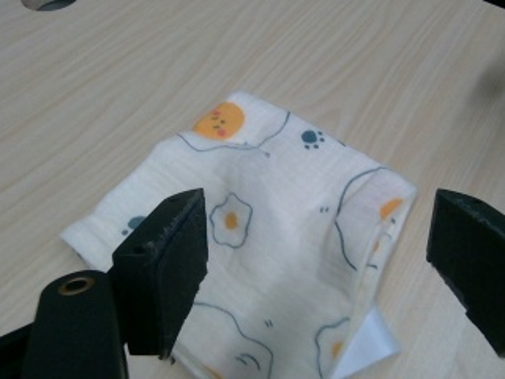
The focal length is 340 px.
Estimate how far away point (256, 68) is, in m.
0.271
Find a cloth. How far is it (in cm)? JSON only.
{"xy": [308, 204], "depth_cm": 19.8}
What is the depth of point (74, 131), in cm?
23.0
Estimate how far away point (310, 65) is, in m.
0.276
